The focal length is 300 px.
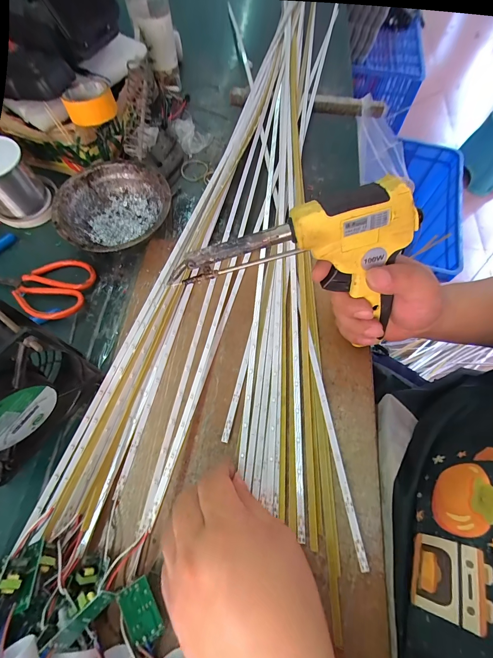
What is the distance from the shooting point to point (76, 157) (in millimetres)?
376

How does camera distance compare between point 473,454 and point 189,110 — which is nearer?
point 473,454

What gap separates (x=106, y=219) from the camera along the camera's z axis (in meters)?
0.368

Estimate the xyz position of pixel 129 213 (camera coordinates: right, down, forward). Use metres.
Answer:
(-0.147, -0.144, 0.374)

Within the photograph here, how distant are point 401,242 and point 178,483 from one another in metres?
0.266

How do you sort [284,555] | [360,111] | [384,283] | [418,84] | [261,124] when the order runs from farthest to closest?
[418,84]
[360,111]
[261,124]
[384,283]
[284,555]

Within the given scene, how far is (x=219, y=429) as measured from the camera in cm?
27.6

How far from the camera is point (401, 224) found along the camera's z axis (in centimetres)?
21.8

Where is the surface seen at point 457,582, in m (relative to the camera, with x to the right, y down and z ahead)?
(0.133, 0.160, 0.190)

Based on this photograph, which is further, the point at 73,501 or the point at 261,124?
the point at 261,124

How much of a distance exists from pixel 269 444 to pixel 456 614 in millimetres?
155

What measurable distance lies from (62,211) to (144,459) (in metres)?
0.285

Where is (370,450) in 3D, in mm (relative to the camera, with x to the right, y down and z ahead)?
(113, 110, 272)

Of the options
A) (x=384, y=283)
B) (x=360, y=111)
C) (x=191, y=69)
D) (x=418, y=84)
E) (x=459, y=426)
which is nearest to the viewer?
(x=384, y=283)

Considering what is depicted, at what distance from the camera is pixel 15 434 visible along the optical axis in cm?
23.0

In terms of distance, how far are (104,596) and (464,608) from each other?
22.3 centimetres

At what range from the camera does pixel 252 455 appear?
267 millimetres

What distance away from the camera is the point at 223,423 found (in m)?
0.279

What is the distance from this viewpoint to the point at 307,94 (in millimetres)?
456

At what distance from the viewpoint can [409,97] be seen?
1.497m

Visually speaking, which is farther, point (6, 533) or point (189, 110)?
point (189, 110)

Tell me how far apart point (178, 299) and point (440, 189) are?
150.5cm

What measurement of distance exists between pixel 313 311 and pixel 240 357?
0.302 ft
